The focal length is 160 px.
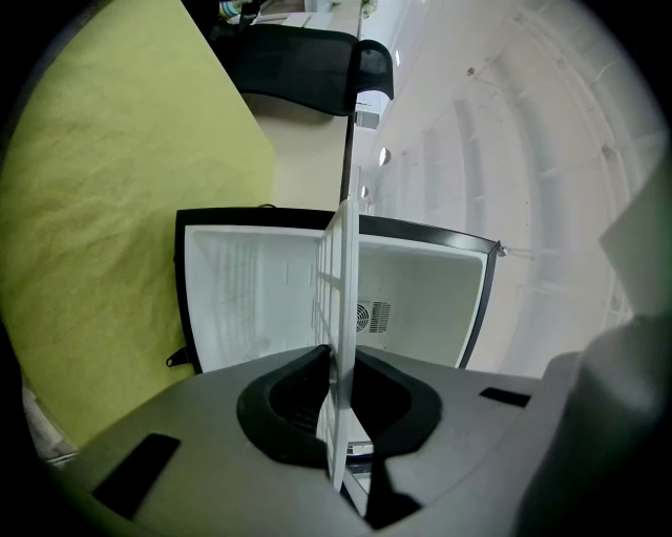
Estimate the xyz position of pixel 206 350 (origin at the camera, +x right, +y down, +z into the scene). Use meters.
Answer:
(-0.204, 0.131, 0.188)

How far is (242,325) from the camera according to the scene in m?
0.27

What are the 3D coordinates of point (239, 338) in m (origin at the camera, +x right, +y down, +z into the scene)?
(-0.189, 0.139, 0.265)

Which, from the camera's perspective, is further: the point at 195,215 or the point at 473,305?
the point at 473,305

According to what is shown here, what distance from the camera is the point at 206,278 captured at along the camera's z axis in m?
0.18

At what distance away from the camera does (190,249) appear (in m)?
0.16

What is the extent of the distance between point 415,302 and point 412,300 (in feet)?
0.05

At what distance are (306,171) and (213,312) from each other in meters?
0.52

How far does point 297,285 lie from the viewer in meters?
0.37

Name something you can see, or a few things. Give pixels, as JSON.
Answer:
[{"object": "shelf", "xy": [338, 316]}]

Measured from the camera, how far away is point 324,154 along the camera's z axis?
0.51 meters

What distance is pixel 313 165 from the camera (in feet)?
1.68

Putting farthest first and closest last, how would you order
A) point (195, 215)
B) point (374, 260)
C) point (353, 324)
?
point (374, 260)
point (195, 215)
point (353, 324)

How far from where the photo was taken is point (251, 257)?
11.64 inches

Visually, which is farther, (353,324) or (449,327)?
(449,327)

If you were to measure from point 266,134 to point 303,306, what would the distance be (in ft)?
2.08

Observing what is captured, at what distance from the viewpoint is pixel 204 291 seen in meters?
0.18

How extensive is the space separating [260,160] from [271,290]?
1.246ft
